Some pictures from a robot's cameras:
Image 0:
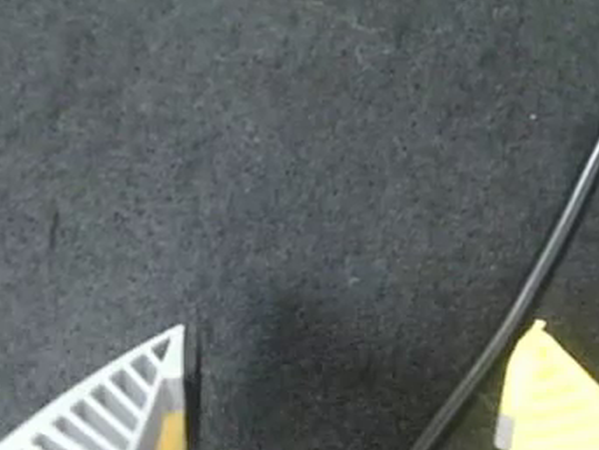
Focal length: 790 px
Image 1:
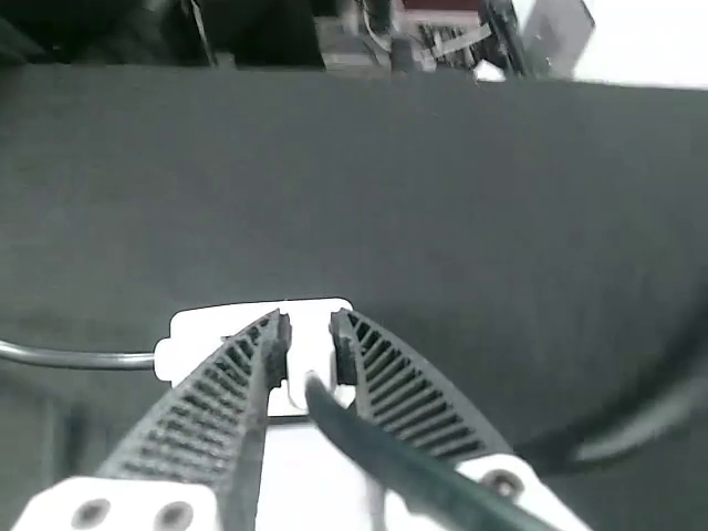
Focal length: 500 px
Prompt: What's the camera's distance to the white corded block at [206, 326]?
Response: Somewhere near 145 millimetres.

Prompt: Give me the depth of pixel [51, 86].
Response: Somewhere near 254 millimetres.

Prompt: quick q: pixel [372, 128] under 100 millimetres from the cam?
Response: No.

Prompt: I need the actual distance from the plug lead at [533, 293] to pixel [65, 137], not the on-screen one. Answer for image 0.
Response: Close to 87 millimetres.

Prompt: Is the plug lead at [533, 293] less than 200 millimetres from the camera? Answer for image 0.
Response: Yes.

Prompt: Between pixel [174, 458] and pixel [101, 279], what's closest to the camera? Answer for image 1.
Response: Closer: pixel [174, 458]

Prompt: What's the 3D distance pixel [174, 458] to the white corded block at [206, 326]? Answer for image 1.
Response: I get 64 millimetres.

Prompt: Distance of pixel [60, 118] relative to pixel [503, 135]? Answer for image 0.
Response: Just about 79 millimetres.

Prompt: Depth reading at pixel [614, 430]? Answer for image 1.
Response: Approximately 169 millimetres.

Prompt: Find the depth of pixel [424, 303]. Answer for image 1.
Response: Looks like 193 millimetres.

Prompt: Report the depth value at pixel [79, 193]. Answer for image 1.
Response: The camera is 219 millimetres from pixel [79, 193].

